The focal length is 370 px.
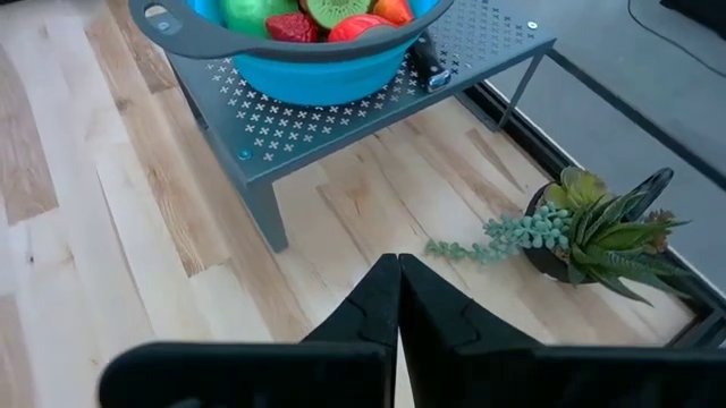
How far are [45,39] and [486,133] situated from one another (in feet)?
2.04

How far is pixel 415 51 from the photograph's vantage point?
31.0 centimetres

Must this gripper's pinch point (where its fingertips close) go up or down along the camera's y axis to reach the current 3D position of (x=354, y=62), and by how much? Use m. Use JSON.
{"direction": "up", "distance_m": 0.107}

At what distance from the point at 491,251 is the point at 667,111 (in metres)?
2.00

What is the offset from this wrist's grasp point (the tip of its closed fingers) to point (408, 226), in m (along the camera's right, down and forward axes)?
(0.037, 0.004, 0.288)

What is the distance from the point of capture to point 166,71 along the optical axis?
0.50m

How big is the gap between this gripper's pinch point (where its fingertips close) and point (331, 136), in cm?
18.6

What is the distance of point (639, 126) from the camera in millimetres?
1703

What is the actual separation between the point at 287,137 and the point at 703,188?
76.40 inches

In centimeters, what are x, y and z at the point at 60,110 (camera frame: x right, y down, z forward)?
(-37.8, -11.8, 45.4)

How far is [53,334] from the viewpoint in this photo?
12.75 inches

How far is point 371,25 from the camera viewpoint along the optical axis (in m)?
0.24

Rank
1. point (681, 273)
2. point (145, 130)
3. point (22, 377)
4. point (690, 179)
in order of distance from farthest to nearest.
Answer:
1. point (690, 179)
2. point (145, 130)
3. point (22, 377)
4. point (681, 273)

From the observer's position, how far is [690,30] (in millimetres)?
2101

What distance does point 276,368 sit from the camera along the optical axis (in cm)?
3.5

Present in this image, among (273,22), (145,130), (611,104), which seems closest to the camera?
(273,22)

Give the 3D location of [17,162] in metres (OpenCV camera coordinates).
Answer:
(-0.391, -0.048, 0.412)

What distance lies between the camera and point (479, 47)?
0.34m

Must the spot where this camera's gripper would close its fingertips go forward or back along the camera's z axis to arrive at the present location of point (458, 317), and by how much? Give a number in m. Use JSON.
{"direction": "back", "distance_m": 0.043}

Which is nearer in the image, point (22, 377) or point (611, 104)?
point (22, 377)

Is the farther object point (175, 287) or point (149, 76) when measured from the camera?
point (149, 76)

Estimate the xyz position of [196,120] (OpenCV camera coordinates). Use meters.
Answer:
(-0.207, -0.105, 0.453)

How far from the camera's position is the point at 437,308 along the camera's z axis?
7.0 centimetres

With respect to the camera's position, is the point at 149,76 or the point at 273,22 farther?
the point at 149,76

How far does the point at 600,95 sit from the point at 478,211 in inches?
71.82

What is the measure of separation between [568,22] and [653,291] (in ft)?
7.51

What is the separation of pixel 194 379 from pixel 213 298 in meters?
0.34
